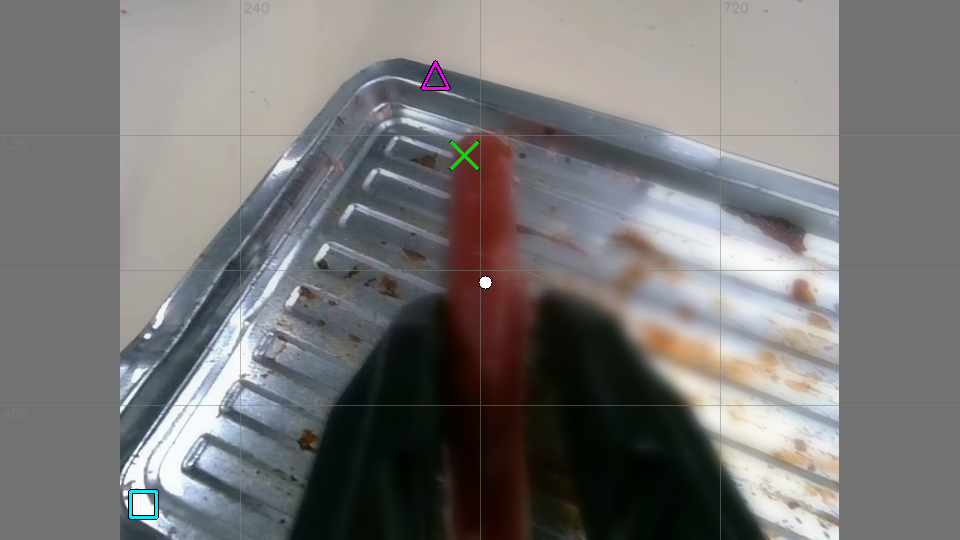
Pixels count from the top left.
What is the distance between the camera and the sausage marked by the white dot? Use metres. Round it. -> ~0.09 meters
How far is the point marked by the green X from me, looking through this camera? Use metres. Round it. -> ~0.11 meters
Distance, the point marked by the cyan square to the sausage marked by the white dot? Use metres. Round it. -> ~0.08 meters
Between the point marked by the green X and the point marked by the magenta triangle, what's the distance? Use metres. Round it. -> ~0.03 meters
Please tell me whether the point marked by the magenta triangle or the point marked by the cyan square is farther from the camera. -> the point marked by the magenta triangle
